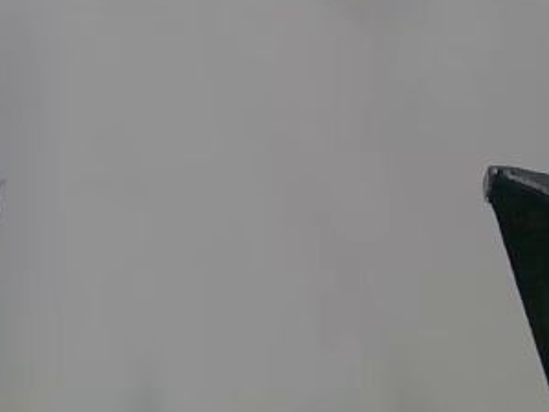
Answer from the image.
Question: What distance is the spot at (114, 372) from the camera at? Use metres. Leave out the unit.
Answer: 0.24

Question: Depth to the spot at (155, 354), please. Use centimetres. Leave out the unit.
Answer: 24

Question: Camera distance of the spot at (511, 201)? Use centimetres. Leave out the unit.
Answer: 10

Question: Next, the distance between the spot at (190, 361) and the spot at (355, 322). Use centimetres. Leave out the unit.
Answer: 6

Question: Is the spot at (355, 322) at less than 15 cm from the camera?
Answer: No.

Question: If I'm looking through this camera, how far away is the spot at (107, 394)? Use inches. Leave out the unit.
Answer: 9

